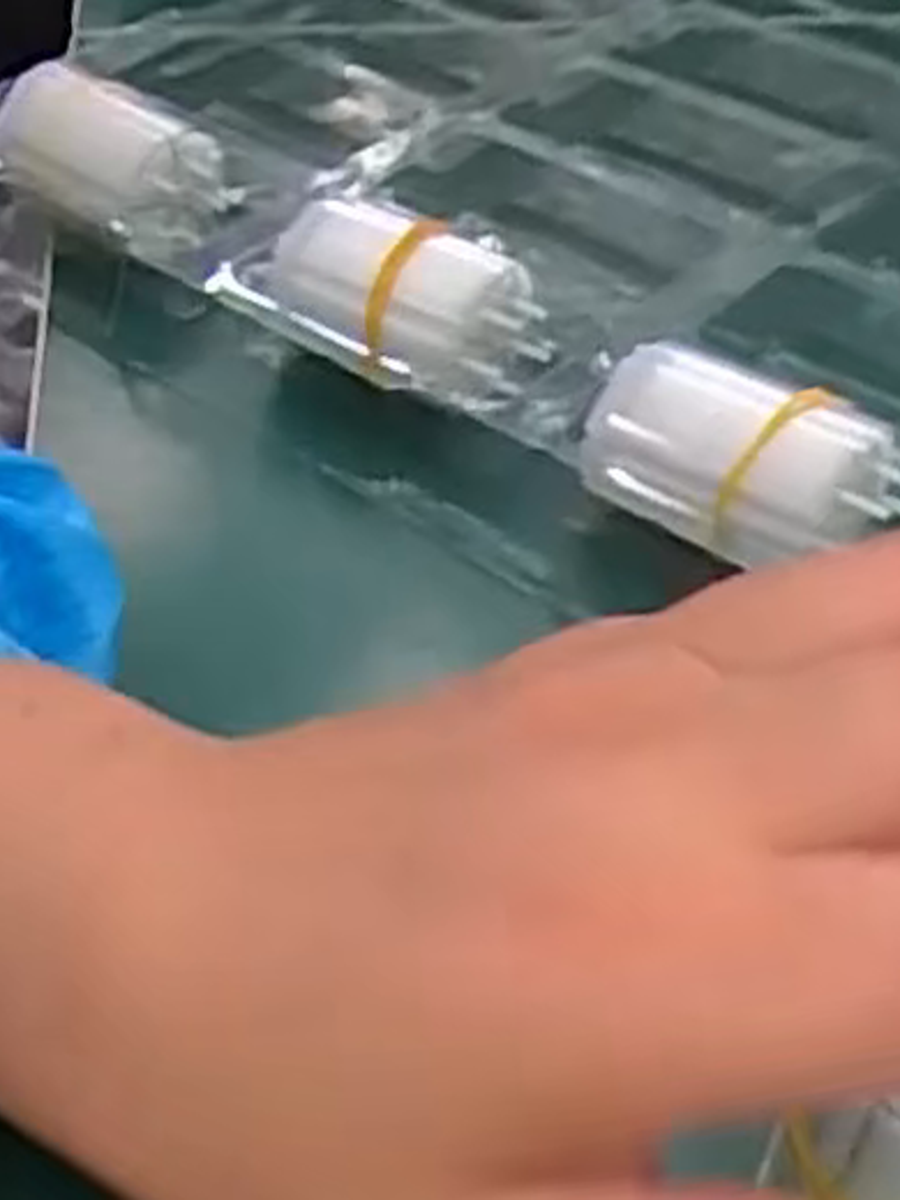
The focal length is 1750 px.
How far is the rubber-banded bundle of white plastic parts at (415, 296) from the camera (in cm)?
42.2
